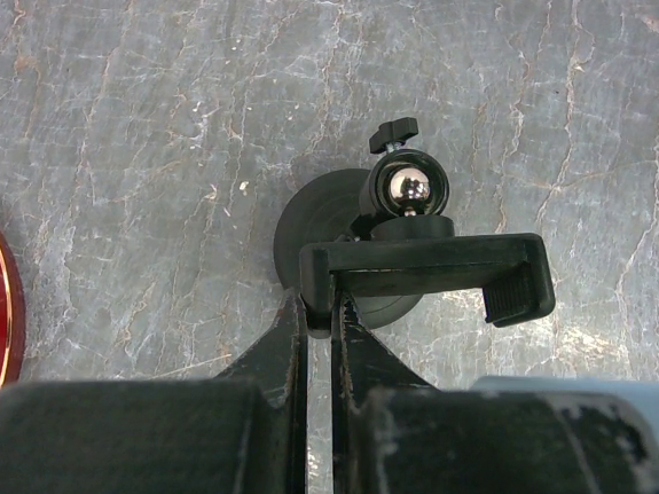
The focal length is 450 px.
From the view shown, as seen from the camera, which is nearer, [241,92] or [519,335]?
[519,335]

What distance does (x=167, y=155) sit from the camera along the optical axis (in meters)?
0.341

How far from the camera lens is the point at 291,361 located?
89 mm

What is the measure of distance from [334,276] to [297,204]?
0.589 feet

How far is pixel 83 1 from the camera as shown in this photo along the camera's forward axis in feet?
1.213

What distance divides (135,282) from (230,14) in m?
0.228

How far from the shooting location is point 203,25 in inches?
14.29

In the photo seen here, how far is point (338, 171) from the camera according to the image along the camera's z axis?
1.003ft

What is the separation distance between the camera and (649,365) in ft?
0.998

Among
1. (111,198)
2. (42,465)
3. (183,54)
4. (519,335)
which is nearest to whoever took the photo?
(42,465)

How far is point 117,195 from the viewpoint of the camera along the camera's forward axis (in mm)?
335

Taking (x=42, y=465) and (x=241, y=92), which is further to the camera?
(x=241, y=92)

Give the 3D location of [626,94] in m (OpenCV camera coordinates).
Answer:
(0.230, -0.118, 0.345)

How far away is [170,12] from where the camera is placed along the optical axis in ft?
1.202

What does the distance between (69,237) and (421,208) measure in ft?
0.946

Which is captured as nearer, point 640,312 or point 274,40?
point 640,312

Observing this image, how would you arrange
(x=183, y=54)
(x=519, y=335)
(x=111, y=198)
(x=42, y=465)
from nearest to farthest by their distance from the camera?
(x=42, y=465)
(x=519, y=335)
(x=111, y=198)
(x=183, y=54)

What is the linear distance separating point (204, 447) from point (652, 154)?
40.2cm

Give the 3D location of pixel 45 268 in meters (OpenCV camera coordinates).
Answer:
(-0.207, 0.016, 0.325)

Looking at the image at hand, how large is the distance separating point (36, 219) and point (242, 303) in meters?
0.170

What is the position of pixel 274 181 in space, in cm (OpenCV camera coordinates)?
(-4.1, -4.9, 33.5)

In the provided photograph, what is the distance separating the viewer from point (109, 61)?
1.175 ft

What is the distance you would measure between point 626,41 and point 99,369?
47.0 centimetres
